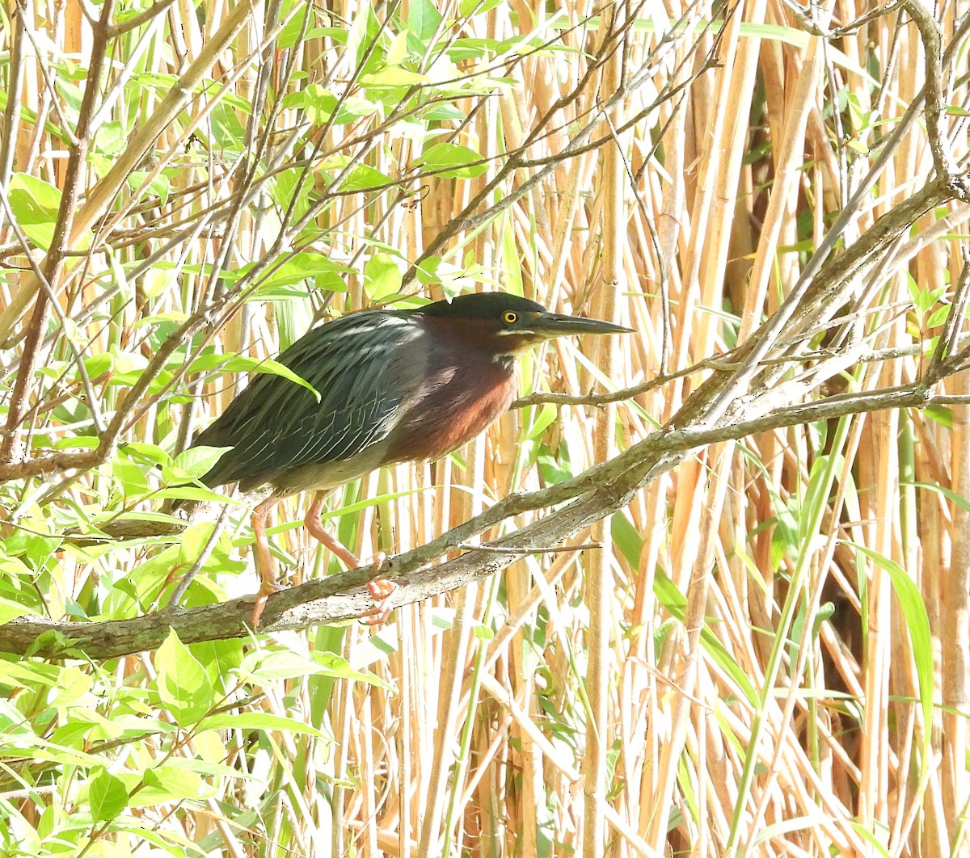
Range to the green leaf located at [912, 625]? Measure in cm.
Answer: 114.0 centimetres
